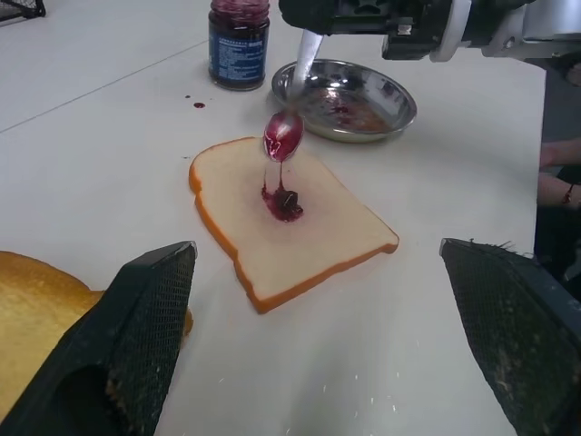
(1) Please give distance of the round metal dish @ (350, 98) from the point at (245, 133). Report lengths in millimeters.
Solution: Roughly 130 mm
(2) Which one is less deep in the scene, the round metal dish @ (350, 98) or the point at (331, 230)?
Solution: The point at (331, 230)
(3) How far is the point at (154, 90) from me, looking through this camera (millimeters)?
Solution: Roughly 347 mm
